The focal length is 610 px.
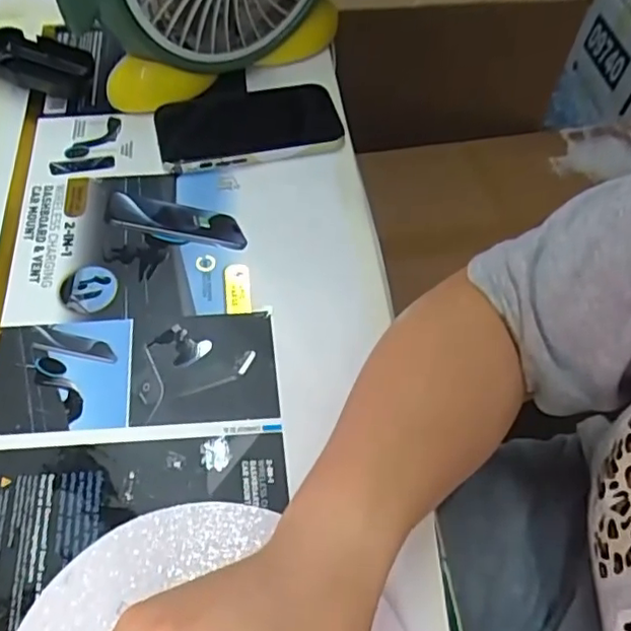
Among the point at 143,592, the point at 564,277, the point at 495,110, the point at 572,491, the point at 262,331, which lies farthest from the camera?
the point at 495,110

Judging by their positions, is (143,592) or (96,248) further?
(96,248)

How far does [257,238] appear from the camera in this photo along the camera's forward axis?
454 mm

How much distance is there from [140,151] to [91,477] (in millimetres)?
276

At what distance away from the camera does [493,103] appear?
1.00m

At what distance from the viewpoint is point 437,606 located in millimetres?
329

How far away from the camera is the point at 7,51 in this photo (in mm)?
548

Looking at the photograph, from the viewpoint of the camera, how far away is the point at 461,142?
1.04 meters

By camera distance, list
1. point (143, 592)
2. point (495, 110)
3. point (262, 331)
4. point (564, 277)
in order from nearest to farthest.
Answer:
point (143, 592)
point (564, 277)
point (262, 331)
point (495, 110)

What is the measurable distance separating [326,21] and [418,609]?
0.49 meters

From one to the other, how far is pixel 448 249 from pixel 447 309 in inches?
20.98

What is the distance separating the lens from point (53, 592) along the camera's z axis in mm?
284

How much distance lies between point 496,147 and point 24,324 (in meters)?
0.87

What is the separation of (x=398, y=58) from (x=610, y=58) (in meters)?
1.02

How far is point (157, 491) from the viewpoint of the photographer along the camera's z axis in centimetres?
34.3

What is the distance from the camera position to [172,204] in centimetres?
46.2

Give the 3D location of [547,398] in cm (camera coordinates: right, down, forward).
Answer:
(12.8, 4.6, 36.0)

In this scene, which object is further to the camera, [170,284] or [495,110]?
[495,110]

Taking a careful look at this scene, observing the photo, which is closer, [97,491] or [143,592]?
[143,592]

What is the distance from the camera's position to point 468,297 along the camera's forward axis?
37.0 cm

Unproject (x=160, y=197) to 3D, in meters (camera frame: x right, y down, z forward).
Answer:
(-0.123, -0.093, 0.467)

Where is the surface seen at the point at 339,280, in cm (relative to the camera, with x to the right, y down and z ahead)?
(1.6, -2.6, 45.1)

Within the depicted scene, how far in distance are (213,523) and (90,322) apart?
171mm
